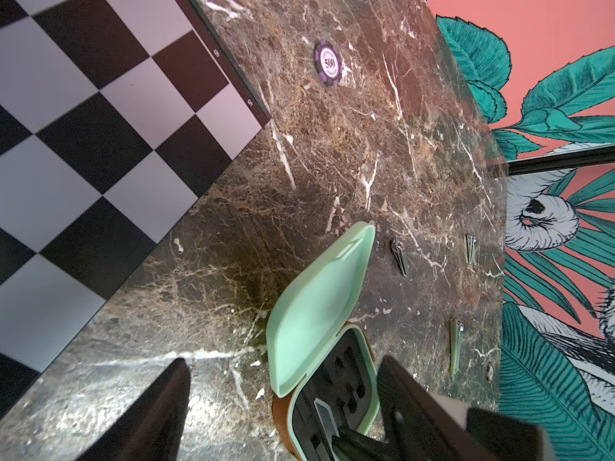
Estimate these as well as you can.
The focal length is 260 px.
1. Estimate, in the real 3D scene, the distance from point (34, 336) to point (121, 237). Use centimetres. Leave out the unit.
4.6
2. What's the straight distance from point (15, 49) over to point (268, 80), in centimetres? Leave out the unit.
15.4
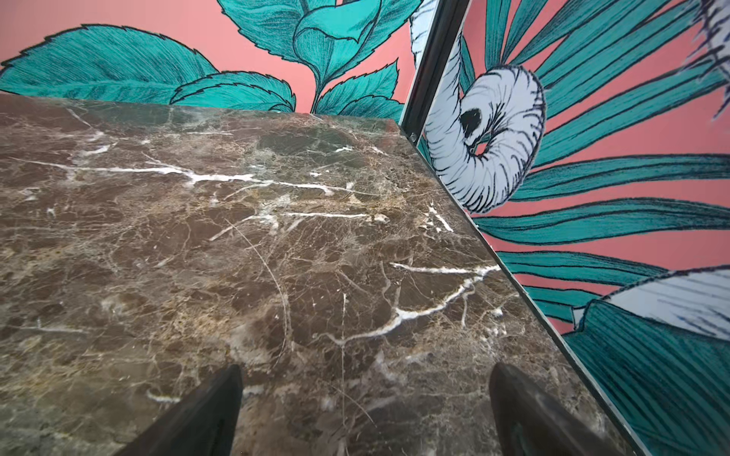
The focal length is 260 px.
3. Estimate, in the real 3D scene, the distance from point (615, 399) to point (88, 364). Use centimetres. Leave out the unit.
42.4
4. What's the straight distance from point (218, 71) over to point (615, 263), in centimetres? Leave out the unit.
49.7
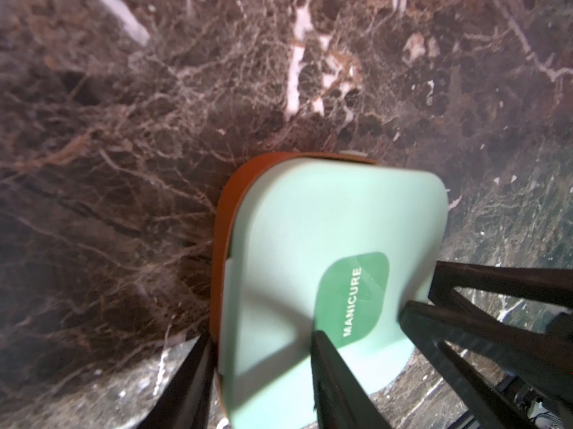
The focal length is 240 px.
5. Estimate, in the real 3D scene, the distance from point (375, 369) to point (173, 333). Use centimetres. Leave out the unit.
9.3
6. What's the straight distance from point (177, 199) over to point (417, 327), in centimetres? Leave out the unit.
11.3
